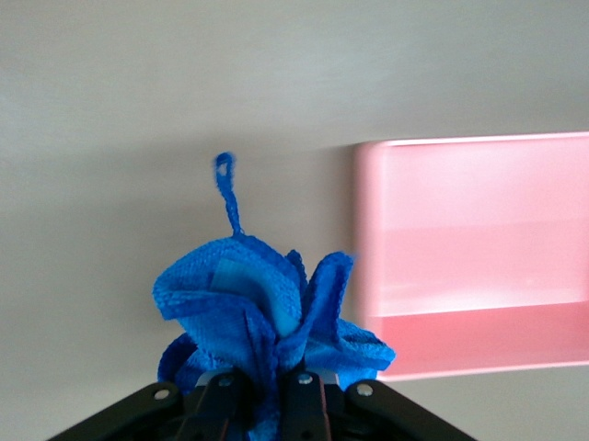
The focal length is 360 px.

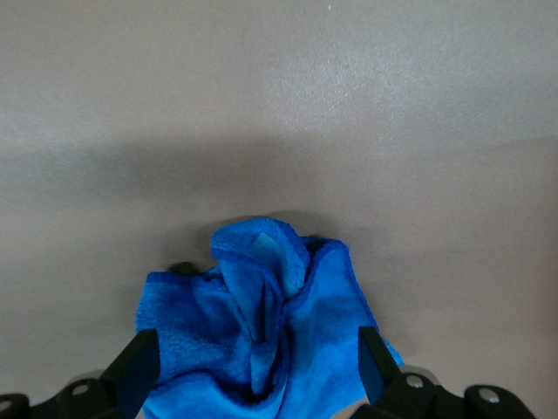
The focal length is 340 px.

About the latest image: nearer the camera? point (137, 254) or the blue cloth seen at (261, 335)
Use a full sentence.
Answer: Looking at point (137, 254) and the blue cloth seen at (261, 335), what sits nearer the lens is the blue cloth seen at (261, 335).
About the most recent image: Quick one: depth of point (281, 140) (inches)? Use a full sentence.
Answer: Measured from the camera, point (281, 140) is 6.5 inches away.
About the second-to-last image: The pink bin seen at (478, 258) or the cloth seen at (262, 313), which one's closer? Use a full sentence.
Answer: Of the two, the cloth seen at (262, 313) and the pink bin seen at (478, 258), the one nearest the camera is the cloth.
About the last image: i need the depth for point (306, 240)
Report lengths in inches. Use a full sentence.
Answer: Point (306, 240) appears at a camera distance of 6.8 inches.
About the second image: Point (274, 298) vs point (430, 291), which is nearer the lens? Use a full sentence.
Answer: Of point (274, 298) and point (430, 291), nearest the camera position is point (274, 298).
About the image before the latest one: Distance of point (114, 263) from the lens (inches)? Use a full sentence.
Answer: Point (114, 263) lies at roughly 15.9 inches from the camera.
